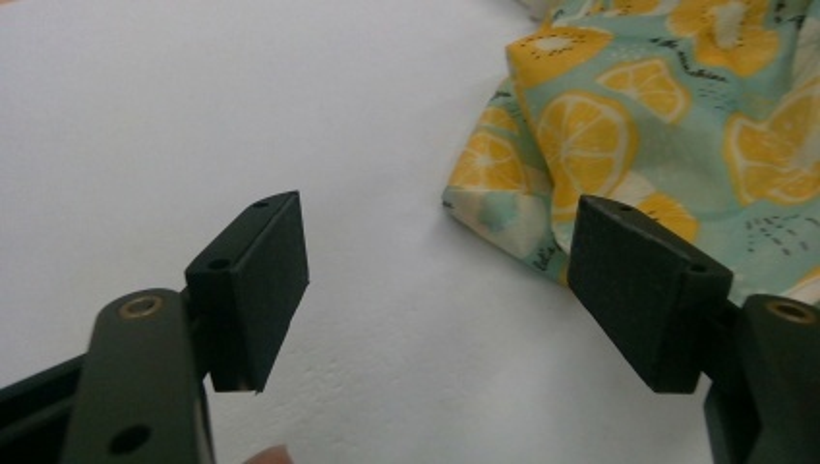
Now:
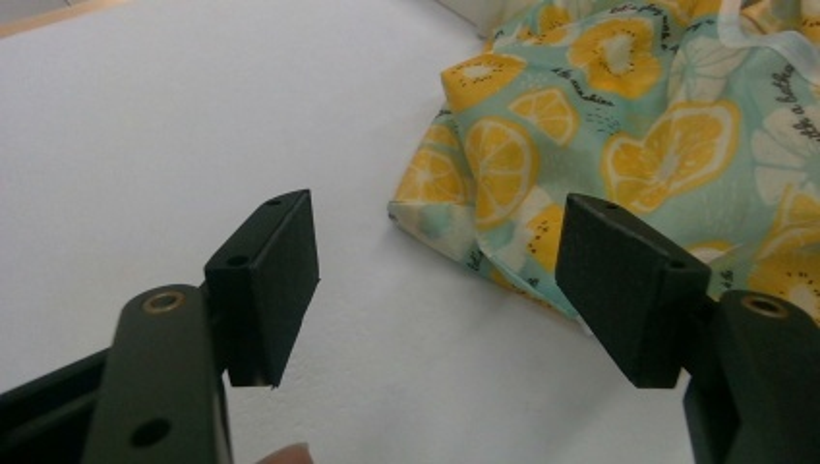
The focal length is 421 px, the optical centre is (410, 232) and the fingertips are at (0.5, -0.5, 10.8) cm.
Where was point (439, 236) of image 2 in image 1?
[503, 229]
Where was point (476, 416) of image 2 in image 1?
[546, 439]
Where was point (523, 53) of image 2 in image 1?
[604, 25]
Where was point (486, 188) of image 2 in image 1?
[569, 172]
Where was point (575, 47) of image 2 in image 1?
[676, 15]
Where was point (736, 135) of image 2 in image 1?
out of view
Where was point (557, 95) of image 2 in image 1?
[661, 68]
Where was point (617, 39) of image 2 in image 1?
[730, 6]
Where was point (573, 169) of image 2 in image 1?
[684, 151]
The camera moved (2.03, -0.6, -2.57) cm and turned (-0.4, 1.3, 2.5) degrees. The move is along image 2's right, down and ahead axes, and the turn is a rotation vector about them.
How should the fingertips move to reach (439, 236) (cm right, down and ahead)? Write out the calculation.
Same point in image 1: (503, 229)
Lens distortion: small
Corrected for the turn = (503, 229) rotated by (0.4, -1.3, -2.5) degrees = (493, 222)
Shift in x = 493 - 439 = 54 px
Pixels from centre = 493 - 410 = 83 px
Depth = (focal length × move right - pixels from centre × move ahead) / shift = (421 × 2.03 - 83 × (-2.57)) / 54 = (854.63 - (-213.31)) / 54 = 1067.94 / 54 = 19.8 cm
Right of the camera = (x - centre x) × depth / focal length = (439 - 410) × 19.8 / 421 = 1.4 cm
Down from the camera = (y - centre y) × depth / focal length = (236 - 232) × 19.8 / 421 = 0.2 cm
Offset = (right, down, depth) - fingertips = (1.4, 0.2, 19.8) - (0.5, -0.5, 10.8) = (0.9, 0.7, 9.0) cm
If I closed now, would that point be between the fingertips? no
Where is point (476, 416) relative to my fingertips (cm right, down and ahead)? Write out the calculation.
Same point in image 1: (546, 439)
Lens distortion: small
Corrected for the turn = (546, 439) rotated by (0.4, -1.3, -2.5) degrees = (544, 428)
Shift in x = 544 - 476 = 68 px
Pixels from centre = 544 - 410 = 134 px
Depth = (focal length × move right - pixels from centre × move ahead) / shift = (421 × 2.03 - 134 × (-2.57)) / 68 = (854.63 - (-344.38)) / 68 = 1199.01 / 68 = 17.6 cm
Right of the camera = (x - centre x) × depth / focal length = (476 - 410) × 17.6 / 421 = 2.8 cm
Down from the camera = (y - centre y) × depth / focal length = (416 - 232) × 17.6 / 421 = 7.7 cm
Offset = (right, down, depth) - fingertips = (2.8, 7.7, 17.6) - (0.5, -0.5, 10.8) = (2.3, 8.2, 6.8) cm
If I closed now, would that point be between the fingertips? no
